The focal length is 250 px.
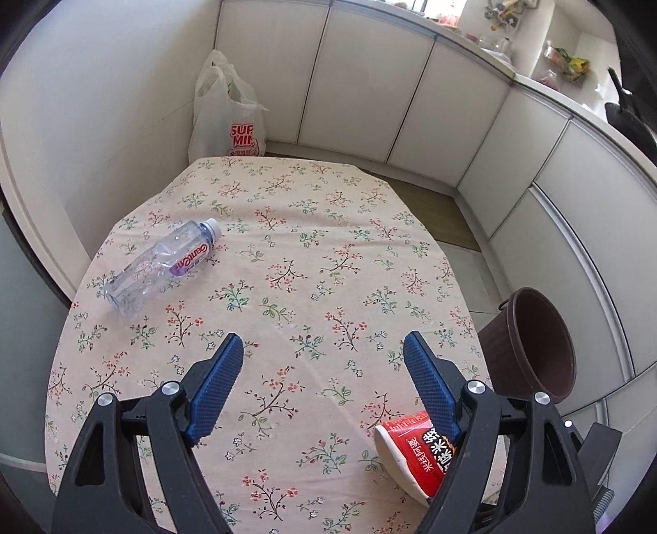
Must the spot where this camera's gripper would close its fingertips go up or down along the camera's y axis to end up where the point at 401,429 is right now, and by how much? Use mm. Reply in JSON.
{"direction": "down", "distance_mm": 106}

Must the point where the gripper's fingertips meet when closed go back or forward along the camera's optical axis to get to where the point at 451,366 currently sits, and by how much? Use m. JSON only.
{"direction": "back", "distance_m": 0.046}

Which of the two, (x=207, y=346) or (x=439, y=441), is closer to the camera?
(x=439, y=441)

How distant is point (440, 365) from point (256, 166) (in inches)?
20.43

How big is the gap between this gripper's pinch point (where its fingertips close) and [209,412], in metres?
0.072

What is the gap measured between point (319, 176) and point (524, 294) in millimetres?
513

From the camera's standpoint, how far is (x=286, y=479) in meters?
0.184

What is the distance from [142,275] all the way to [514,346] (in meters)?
0.553

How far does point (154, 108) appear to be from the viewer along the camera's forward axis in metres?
0.461

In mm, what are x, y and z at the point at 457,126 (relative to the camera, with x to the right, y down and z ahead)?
(582, -630, 856)

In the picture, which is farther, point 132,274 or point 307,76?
point 307,76

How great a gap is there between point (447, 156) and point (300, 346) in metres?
1.110

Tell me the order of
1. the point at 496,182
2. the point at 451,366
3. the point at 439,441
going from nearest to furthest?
the point at 451,366 → the point at 439,441 → the point at 496,182

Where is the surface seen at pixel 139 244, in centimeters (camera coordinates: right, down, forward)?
(-28.0, -4.2, 31.0)

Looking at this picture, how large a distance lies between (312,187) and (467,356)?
0.408 m

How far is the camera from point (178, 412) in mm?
62

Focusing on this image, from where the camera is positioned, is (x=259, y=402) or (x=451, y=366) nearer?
(x=451, y=366)

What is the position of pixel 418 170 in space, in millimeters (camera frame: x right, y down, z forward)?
(446, -475, 1066)

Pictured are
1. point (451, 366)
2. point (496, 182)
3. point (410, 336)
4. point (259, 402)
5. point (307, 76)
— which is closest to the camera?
point (451, 366)

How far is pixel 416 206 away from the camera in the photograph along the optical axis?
103.3 centimetres

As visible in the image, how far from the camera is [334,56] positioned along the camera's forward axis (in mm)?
670

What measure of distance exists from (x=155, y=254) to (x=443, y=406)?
0.313 m

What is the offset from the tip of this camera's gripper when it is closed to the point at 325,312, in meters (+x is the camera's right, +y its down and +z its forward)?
(0.002, 0.017, 0.186)

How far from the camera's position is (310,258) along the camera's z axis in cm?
36.7

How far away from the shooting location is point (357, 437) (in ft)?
0.744

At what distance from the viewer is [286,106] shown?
0.833 metres

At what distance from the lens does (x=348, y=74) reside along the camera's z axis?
731 millimetres
